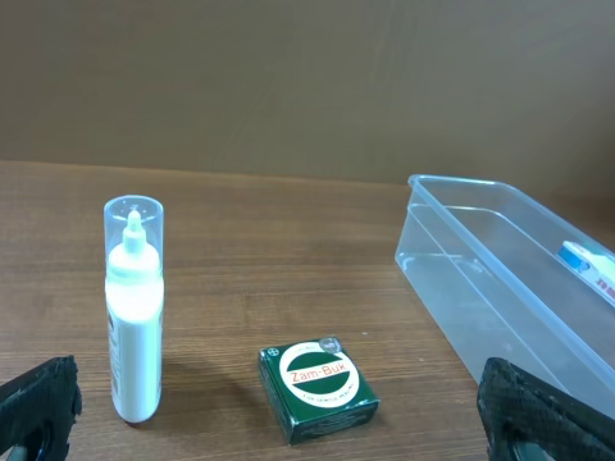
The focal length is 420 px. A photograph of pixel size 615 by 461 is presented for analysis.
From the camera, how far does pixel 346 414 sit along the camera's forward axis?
0.886ft

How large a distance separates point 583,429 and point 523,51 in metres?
0.691

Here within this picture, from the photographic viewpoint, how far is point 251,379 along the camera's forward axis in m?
0.302

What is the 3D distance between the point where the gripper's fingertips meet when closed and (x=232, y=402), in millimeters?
209

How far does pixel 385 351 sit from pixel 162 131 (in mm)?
412

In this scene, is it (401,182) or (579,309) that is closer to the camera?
(579,309)

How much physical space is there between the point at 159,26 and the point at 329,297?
38.5 cm

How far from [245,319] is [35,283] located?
18.3 centimetres

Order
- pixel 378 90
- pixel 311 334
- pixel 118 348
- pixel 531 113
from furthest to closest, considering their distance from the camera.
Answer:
pixel 531 113, pixel 378 90, pixel 311 334, pixel 118 348

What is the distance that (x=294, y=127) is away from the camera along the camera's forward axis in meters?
0.605

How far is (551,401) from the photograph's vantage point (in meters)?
0.075

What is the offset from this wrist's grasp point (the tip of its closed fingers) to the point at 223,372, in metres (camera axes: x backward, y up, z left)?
(-0.207, -0.070, 0.055)

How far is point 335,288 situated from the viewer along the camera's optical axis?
417mm

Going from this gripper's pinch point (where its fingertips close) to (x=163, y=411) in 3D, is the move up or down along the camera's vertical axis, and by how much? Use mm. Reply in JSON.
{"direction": "down", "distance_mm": 85}

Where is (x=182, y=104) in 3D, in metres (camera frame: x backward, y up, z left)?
(-0.550, 0.170, 0.169)

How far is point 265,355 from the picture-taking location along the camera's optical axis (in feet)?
0.956

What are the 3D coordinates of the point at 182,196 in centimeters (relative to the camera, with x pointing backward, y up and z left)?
(-52.5, 4.3, 16.1)

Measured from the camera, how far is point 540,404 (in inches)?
3.01

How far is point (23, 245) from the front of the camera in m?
0.381

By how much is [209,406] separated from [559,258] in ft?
1.151

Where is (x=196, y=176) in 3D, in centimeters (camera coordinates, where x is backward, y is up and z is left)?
(-58.5, 7.8, 15.9)

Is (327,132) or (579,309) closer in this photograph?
(579,309)

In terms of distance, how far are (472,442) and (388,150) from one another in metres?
0.459

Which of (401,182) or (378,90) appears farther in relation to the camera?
(401,182)

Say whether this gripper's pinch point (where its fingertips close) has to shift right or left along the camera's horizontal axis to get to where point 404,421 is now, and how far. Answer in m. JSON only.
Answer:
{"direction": "right", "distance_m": 0.074}

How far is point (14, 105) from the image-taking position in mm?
498

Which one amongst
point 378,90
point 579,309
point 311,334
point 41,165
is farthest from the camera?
point 378,90
